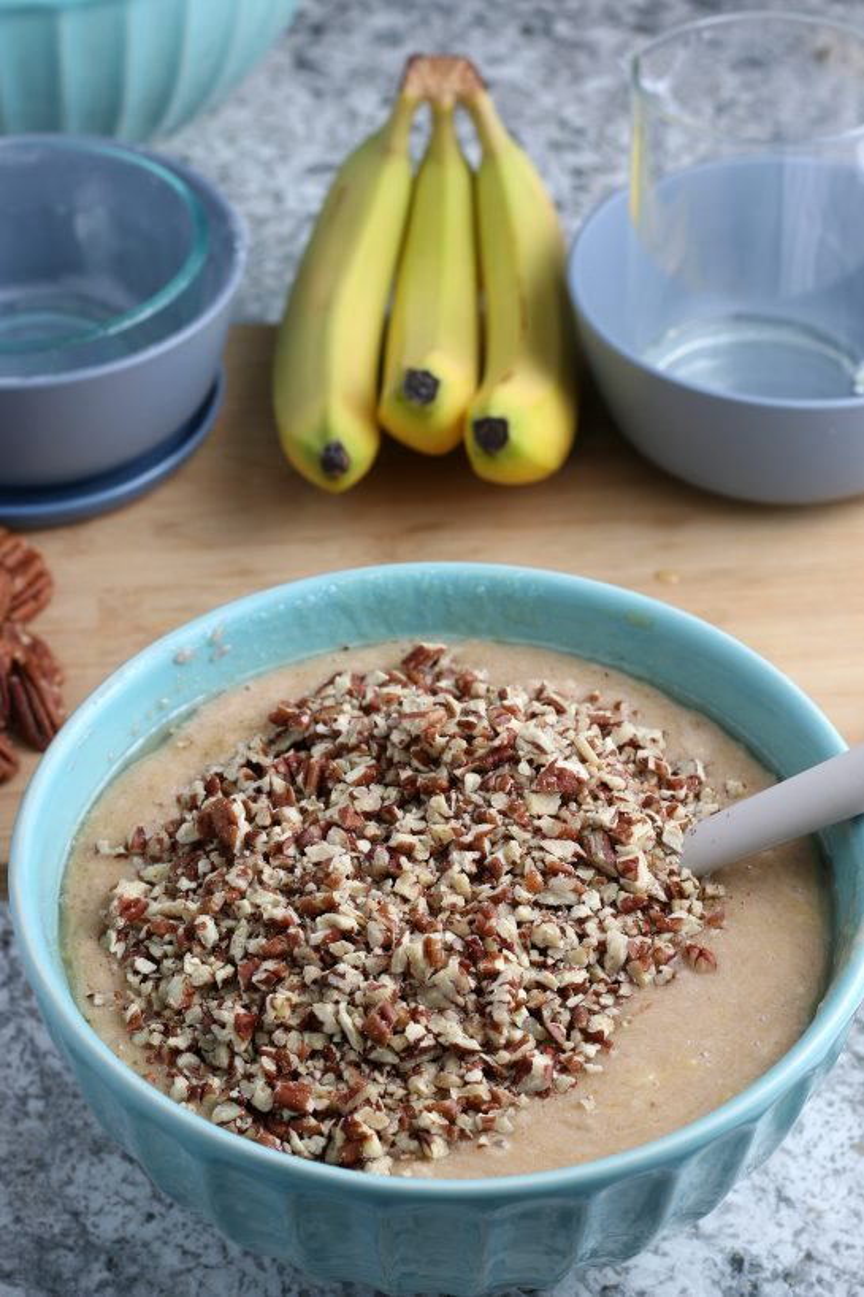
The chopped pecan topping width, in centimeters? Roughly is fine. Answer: Roughly 18 cm
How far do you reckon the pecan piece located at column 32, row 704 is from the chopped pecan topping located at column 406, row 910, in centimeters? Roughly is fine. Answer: Roughly 21 cm
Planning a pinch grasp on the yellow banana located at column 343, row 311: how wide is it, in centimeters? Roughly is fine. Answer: Roughly 4 cm
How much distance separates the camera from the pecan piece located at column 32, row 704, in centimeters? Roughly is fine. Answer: Roughly 93 cm
